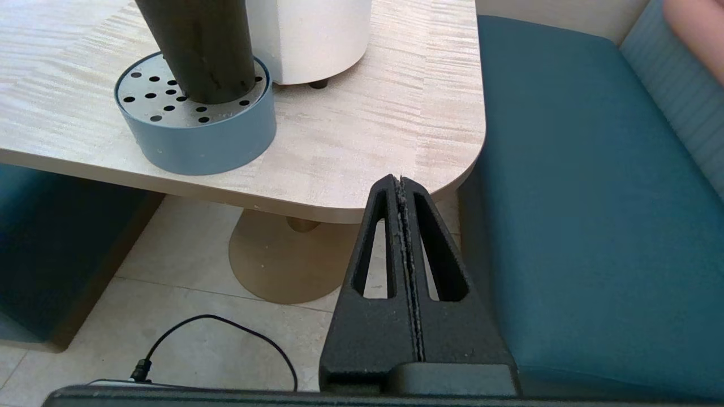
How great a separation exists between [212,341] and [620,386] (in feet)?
2.79

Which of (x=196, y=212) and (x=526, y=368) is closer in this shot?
(x=526, y=368)

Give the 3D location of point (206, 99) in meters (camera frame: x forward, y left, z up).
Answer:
(0.280, 0.122, 0.081)

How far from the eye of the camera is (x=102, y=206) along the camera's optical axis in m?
0.86

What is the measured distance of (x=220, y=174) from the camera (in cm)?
30.1

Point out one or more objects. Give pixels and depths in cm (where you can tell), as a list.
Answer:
- cable [235,325]
- cup [198,45]: 24.4 cm

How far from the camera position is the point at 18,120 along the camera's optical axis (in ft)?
1.06

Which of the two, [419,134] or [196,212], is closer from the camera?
[419,134]

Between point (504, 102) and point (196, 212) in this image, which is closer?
point (504, 102)

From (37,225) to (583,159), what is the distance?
1.12m

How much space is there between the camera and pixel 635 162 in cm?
79.8

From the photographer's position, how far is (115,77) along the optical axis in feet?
1.22

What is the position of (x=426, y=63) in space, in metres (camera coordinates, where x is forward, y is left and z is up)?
(0.440, -0.076, 0.170)

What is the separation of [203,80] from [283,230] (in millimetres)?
881

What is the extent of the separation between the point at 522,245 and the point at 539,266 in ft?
0.16

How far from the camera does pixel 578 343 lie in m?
0.54

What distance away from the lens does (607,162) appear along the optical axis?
2.595ft

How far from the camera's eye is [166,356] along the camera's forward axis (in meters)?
0.88
